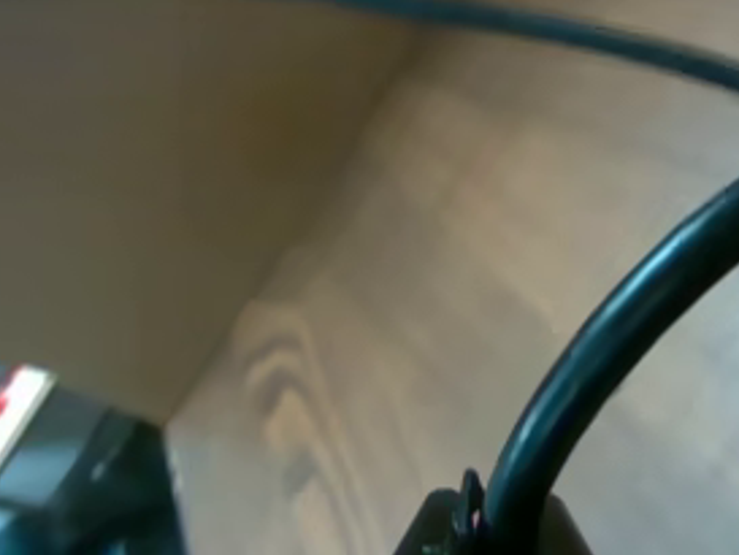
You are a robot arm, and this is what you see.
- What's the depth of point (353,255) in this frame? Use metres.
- 0.891 m
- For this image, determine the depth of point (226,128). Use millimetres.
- 973 mm
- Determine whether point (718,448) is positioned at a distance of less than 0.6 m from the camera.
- yep
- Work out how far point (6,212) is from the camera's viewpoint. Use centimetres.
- 95.4 cm
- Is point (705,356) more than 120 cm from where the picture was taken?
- nope
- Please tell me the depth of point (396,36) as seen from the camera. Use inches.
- 38.8 in
